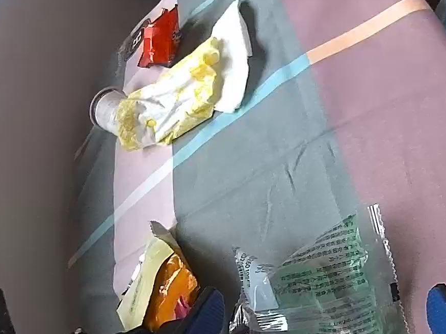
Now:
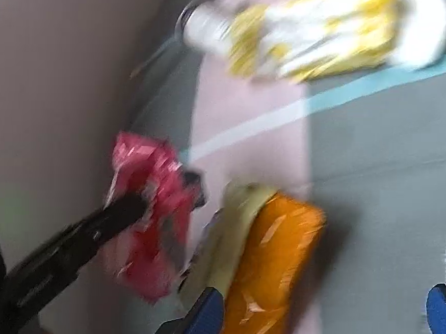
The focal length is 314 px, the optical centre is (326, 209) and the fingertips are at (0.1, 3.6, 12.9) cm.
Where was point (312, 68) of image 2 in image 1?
[171, 131]
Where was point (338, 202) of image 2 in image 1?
[192, 233]
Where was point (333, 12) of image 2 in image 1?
[178, 82]
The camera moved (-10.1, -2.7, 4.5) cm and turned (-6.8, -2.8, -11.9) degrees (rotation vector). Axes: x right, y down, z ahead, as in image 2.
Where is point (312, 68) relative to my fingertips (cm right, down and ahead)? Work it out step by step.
Same point in image 1: (171, 131)
Lens distortion: too large to triangulate
Depth by eye ≈ 21.4 cm
Right of the camera ≈ -1.0 cm
Down from the camera ≈ -10.4 cm
From the fingertips = (right, down, depth) − fingertips = (-1.0, -10.4, 21.4) − (0.1, 3.6, 12.9) = (-1.1, -14.0, 8.5) cm
If I closed now, would that point be between the fingertips? no
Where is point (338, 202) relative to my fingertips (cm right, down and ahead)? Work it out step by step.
Same point in image 1: (192, 233)
Lens distortion: too large to triangulate
Depth by eye ≈ 19.3 cm
Right of the camera = (x − centre x) × depth ÷ focal length = (338 − 326) × 19.3 ÷ 314 = 0.7 cm
Down from the camera = (y − centre y) × depth ÷ focal length = (202 − 209) × 19.3 ÷ 314 = -0.4 cm
From the fingertips = (right, down, depth) − fingertips = (0.7, -0.4, 19.3) − (0.1, 3.6, 12.9) = (0.6, -4.0, 6.4) cm
If I closed now, would that point be between the fingertips? no
